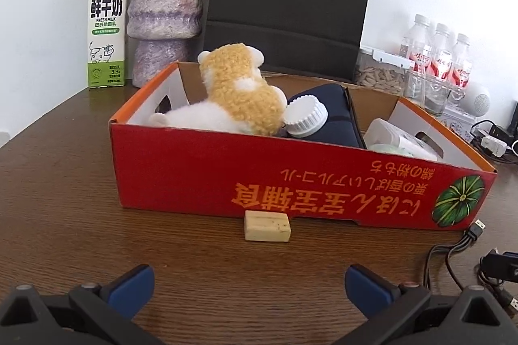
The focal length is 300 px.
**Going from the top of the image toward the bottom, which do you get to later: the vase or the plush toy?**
the plush toy

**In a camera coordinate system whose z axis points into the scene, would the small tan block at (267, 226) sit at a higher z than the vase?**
no

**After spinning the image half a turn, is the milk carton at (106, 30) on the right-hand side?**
yes

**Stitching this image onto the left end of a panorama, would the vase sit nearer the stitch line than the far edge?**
no

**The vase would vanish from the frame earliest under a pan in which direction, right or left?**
right

